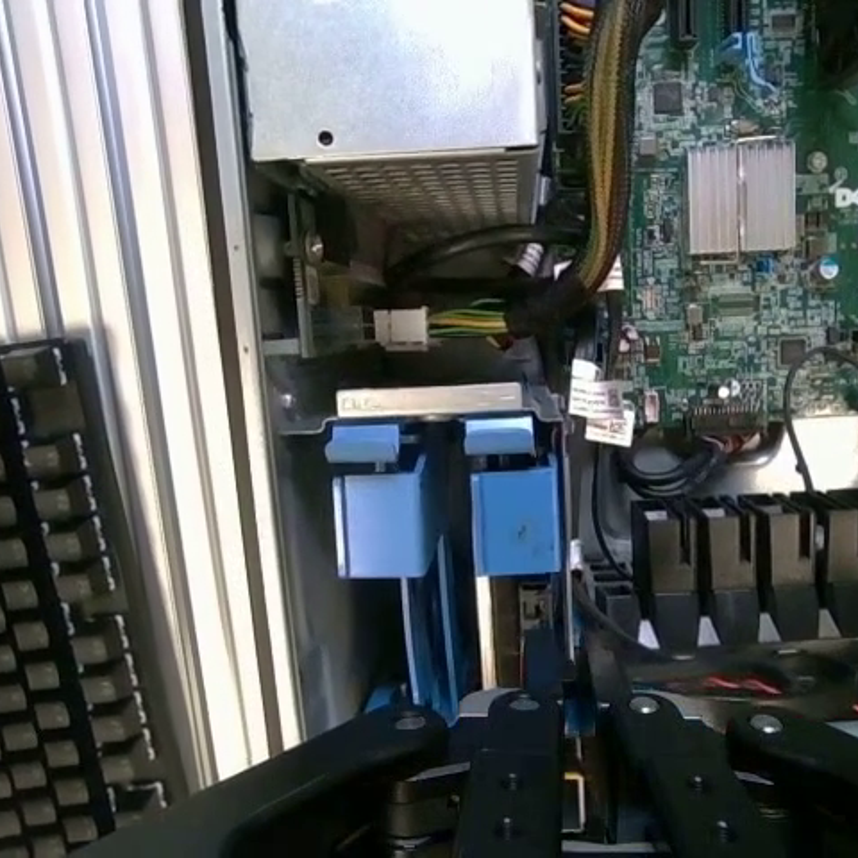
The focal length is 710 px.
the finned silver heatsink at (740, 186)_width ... 1.7in
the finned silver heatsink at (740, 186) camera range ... 11.3in
